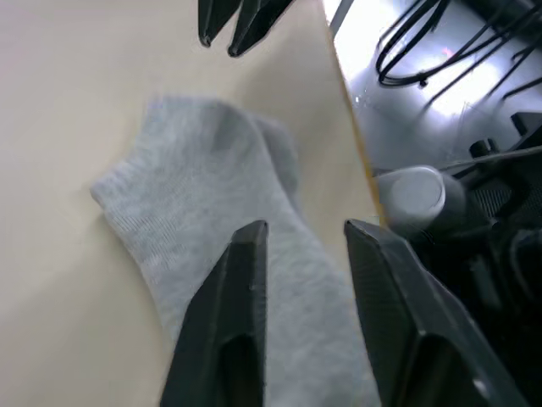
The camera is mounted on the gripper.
Query: How far is the spot at pixel (525, 242) from where the picture was taken?
A. 12.8 cm B. 27.2 cm C. 6.0 cm D. 58.0 cm
Result: B
Query: For this image, determine the depth of the spot at pixel (318, 258).
A. 15.9 cm B. 3.8 cm C. 7.7 cm
Result: A
Query: Which of the spot at pixel (279, 62) or the spot at pixel (244, 287) is the shorter distance from the camera?
A. the spot at pixel (244, 287) B. the spot at pixel (279, 62)
Result: A
Query: is the spot at pixel (167, 186) behind the spot at pixel (166, 95) depth-wise
A. No B. Yes
Result: A
Query: What's the distance from my viewpoint to the spot at pixel (407, 264)?
A. 7.0 cm B. 18.7 cm C. 30.5 cm D. 11.4 cm
Result: A
Query: Distance between the spot at pixel (407, 264) and the spot at pixel (166, 95) please
A. 3.7 cm B. 16.5 cm C. 10.0 cm D. 6.1 cm
Result: B
